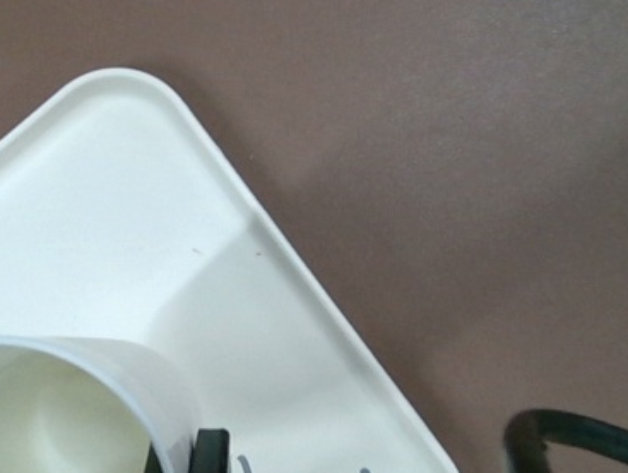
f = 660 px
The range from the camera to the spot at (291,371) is ten inches.
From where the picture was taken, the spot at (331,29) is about ten inches away.
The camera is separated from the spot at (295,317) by ten inches.
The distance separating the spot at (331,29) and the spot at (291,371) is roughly five inches.
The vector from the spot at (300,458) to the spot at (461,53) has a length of six inches.
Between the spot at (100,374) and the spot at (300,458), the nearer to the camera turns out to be the spot at (100,374).
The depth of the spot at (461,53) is ten inches.
